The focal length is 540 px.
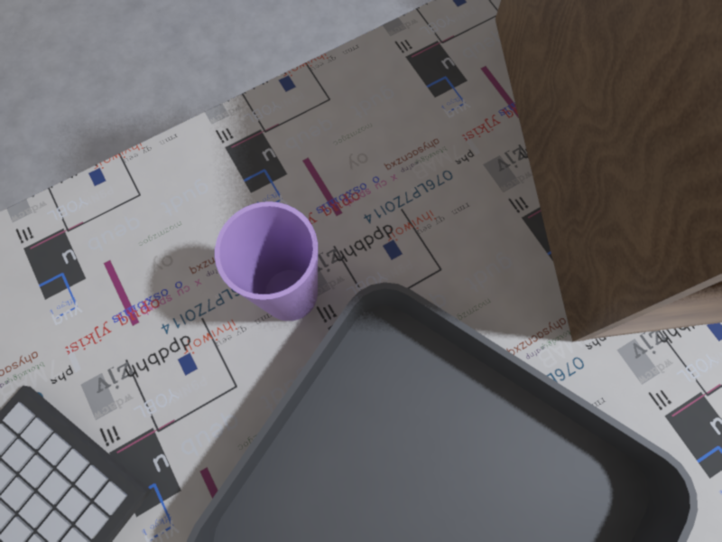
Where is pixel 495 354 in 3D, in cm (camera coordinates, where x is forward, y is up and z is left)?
(38.8, -6.0, -9.6)

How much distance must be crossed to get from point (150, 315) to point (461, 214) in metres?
0.28

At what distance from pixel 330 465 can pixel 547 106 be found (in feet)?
1.07

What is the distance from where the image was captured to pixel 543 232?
0.47 metres

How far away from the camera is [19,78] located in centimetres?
156.0

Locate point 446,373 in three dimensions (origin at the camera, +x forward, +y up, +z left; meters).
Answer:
(0.429, -0.081, -0.067)

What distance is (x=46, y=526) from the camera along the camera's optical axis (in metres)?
0.39

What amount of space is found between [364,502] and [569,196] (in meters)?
0.28

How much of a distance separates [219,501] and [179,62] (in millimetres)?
1494

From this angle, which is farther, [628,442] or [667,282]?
[628,442]

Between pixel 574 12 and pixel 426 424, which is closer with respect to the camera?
pixel 574 12

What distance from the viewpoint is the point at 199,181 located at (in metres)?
0.48

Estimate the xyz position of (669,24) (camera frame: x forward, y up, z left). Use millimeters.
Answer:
(271, 122, -153)

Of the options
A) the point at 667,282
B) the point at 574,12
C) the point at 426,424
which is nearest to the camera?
the point at 667,282

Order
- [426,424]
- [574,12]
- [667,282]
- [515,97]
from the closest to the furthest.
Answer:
1. [667,282]
2. [574,12]
3. [426,424]
4. [515,97]

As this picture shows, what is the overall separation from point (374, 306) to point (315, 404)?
0.09 meters

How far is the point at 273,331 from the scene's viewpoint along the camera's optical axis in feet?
1.45

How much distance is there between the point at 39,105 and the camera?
5.030 ft

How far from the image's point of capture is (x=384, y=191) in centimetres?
47.8

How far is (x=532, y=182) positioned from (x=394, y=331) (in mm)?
182

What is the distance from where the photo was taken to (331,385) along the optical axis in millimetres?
427

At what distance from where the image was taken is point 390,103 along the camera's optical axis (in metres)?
0.50
